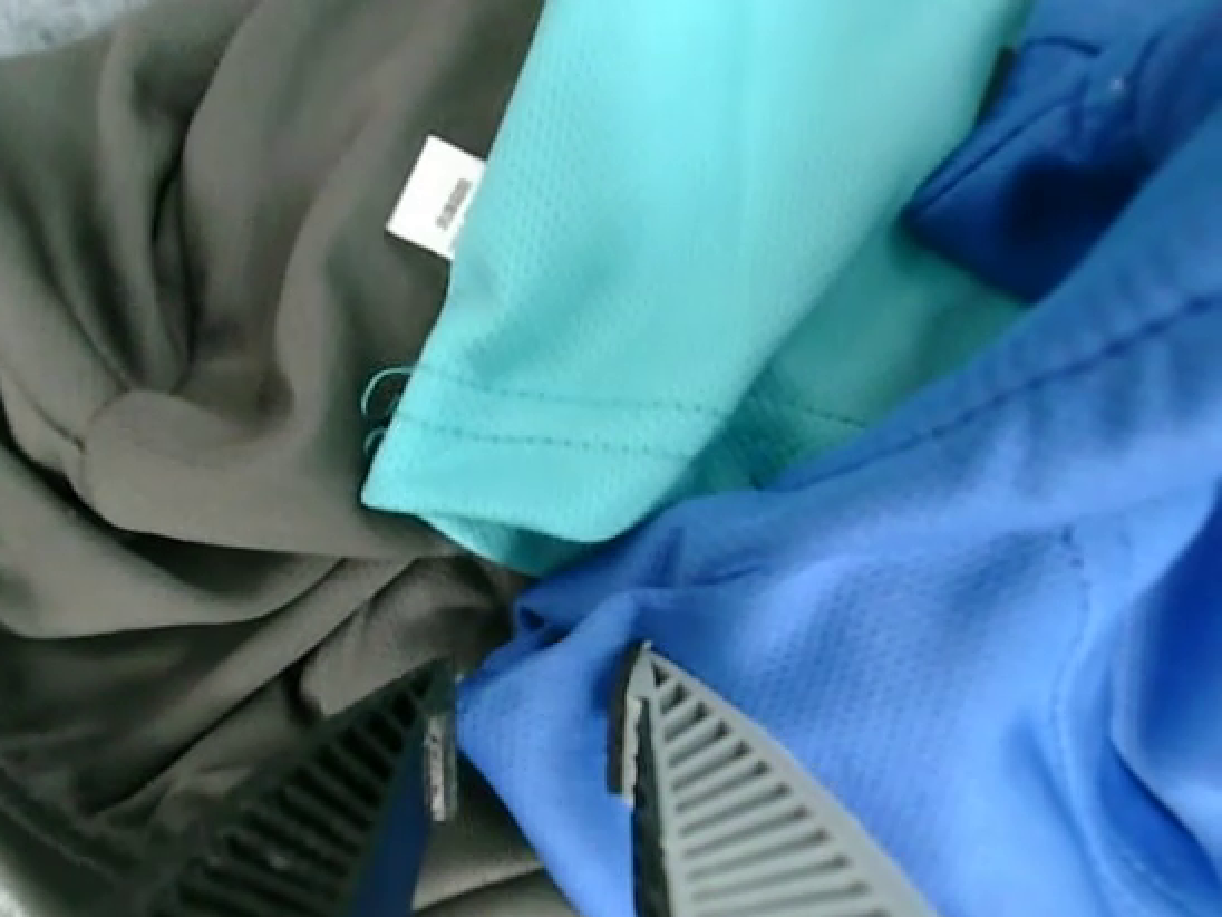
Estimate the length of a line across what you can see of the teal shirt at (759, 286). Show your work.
Physical span ≈ 7.2 cm
Edges: (451, 286), (982, 286)
Span in the image = 982 − 451 = 531 px
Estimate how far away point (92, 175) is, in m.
0.14
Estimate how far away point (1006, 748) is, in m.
0.12
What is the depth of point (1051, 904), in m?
0.12
